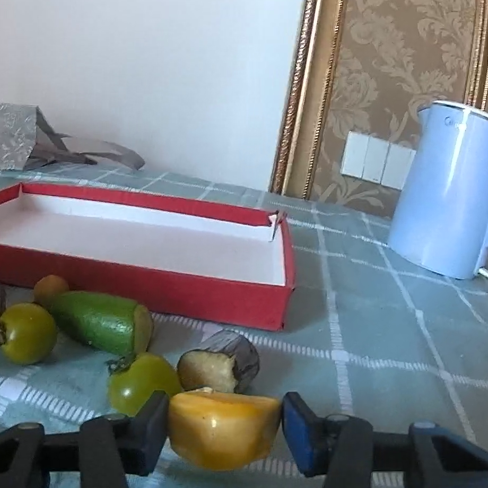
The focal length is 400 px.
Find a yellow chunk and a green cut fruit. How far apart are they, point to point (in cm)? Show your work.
Yellow chunk: pixel (221, 429), depth ≈ 11.9 cm
Green cut fruit: pixel (102, 321), depth ≈ 22.0 cm
Difference in the image plane ≈ 7.5 cm
Depth difference = 22.0 - 11.9 = 10.1 cm
Distance = sqrt(difference in the image plane^2 + depth difference^2) = sqrt(7.5^2 + 10.1^2) = 12.6 cm
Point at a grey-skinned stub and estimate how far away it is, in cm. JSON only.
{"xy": [224, 363], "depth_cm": 19.5}
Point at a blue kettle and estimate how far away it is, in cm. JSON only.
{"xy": [460, 201], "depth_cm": 44.7}
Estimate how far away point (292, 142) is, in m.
0.726
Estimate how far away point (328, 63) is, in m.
0.645
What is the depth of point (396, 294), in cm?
38.7
